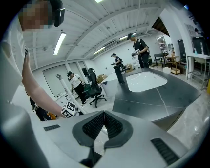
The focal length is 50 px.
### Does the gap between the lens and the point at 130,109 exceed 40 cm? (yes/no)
no

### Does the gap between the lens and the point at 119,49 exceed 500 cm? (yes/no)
no

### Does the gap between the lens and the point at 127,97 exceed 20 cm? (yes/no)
yes

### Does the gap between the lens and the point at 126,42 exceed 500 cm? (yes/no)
no

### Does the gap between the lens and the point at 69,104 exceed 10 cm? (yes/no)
yes

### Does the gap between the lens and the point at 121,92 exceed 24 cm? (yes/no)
yes

